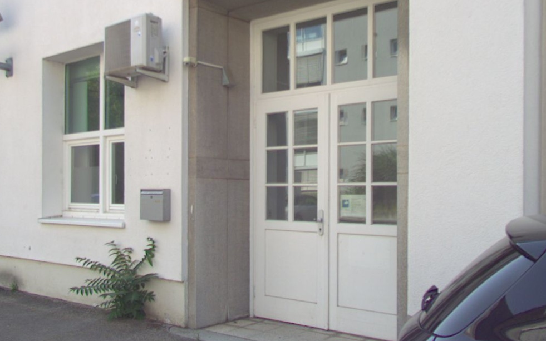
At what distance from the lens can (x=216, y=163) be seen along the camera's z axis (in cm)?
575

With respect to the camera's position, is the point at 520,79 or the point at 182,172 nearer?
the point at 520,79

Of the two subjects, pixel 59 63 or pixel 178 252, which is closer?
pixel 178 252

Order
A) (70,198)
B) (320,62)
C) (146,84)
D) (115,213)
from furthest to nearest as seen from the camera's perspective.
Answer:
(320,62) → (70,198) → (115,213) → (146,84)

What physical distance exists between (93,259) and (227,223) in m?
1.78

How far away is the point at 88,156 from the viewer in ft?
24.9

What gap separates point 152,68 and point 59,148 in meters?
2.61

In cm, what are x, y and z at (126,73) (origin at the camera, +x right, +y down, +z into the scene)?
(-155, -99, 580)

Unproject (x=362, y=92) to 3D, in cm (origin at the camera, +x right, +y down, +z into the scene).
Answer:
(83, -71, 534)

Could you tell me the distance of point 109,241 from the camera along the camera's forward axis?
245 inches

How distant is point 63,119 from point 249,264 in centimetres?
338

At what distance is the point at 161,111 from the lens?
575cm

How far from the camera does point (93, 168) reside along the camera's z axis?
7777 millimetres

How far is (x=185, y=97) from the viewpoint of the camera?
5.61 meters

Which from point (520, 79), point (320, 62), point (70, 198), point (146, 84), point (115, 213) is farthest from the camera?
point (320, 62)

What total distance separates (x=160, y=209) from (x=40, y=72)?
300 cm

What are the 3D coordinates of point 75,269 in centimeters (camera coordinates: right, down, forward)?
(-244, 119, 666)

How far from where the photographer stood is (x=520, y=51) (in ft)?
12.4

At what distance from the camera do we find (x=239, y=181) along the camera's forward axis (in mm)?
5987

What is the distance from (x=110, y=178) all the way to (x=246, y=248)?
207cm

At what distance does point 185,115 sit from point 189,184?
682mm

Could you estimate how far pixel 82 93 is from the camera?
7737 mm

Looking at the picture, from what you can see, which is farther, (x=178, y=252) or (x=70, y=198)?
(x=70, y=198)
